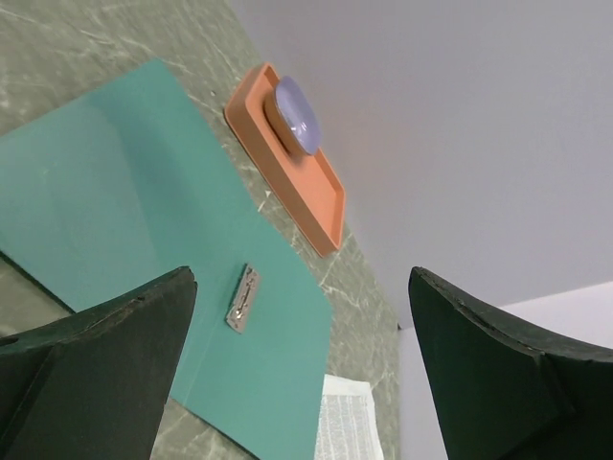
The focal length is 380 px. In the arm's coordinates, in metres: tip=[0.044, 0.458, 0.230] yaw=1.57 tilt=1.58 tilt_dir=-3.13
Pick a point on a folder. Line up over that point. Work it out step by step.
Folder: pixel (145, 212)
Going straight down, the gripper lands at: (16, 373)
Gap right in the picture ≈ 0.039 m
Gap up in the picture ≈ 0.174 m
Picture right, in the arm's axes = (cos(yaw), sin(yaw)) = (cos(1.57), sin(1.57)) = (0.001, 1.000)
Picture up, in the arm's axes = (-sin(yaw), cos(yaw)) = (-1.000, 0.001)
Move = gap right · picture right + gap up · picture up = 0.039 · (0.001, 1.000) + 0.174 · (-1.000, 0.001) = (-0.174, 0.039) m
Goal = tip + move = (0.044, 0.458) + (-0.174, 0.039) = (-0.130, 0.497) m
Distance to move = √((-0.174)² + 0.039²) = 0.178 m
Already lined up (within 0.02 m)? 0.178 ≥ 0.02, so no
